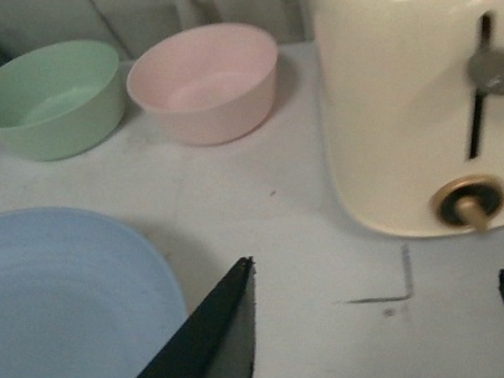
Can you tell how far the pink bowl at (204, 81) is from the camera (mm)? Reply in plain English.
Maybe 448mm.
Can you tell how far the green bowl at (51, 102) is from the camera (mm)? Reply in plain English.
Maybe 452mm.
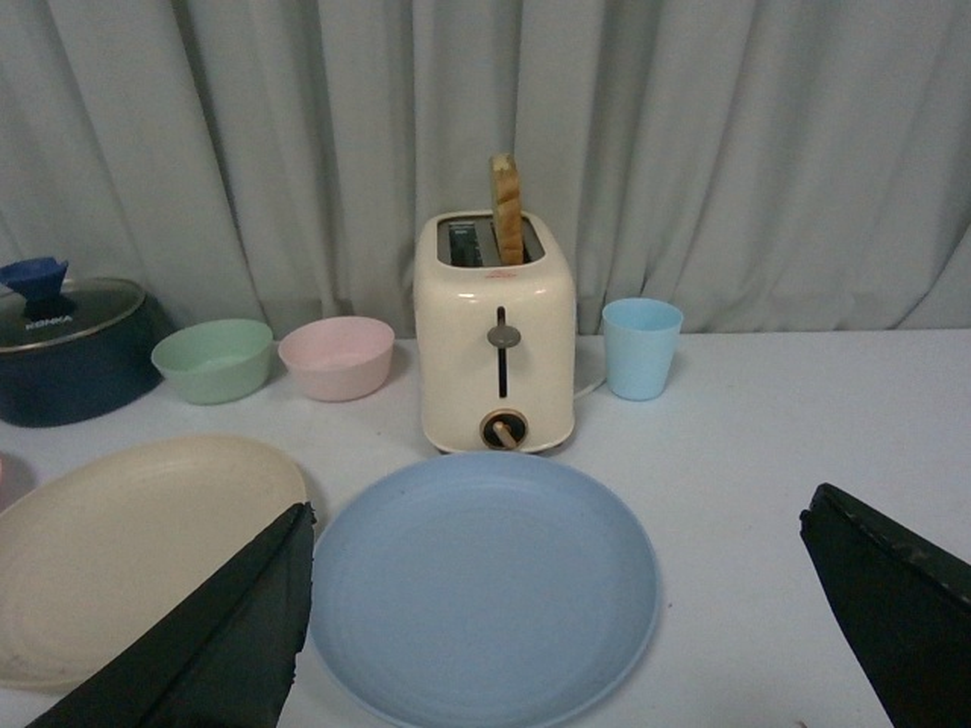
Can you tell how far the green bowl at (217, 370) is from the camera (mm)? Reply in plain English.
Maybe 598mm.
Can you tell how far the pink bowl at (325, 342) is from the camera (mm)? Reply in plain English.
Maybe 682mm.
